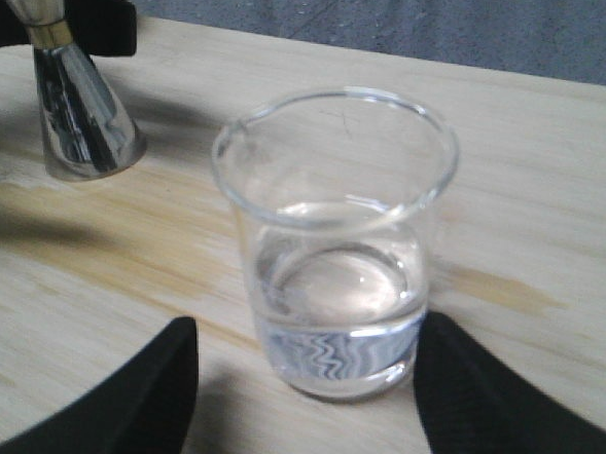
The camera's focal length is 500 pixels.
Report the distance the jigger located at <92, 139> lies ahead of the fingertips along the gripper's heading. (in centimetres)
9.2 centimetres.

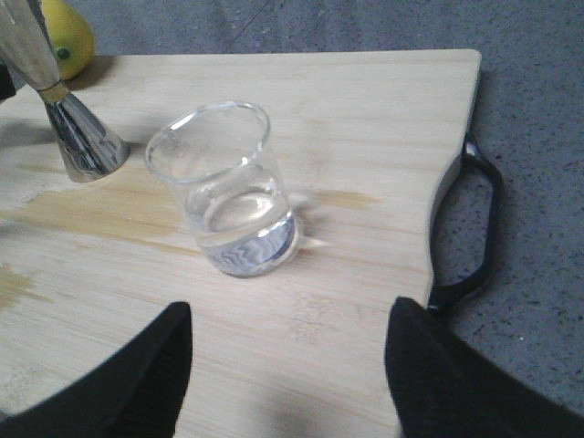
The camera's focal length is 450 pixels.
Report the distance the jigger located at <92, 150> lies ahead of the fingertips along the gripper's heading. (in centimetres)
16.0 centimetres.

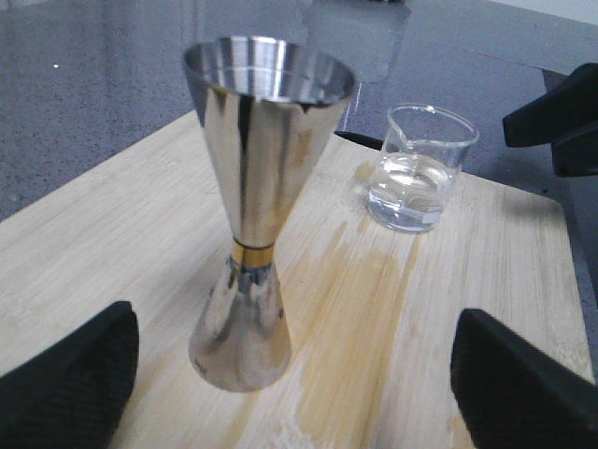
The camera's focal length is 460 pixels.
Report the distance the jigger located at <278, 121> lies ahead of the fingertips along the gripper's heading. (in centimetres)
1.3 centimetres.

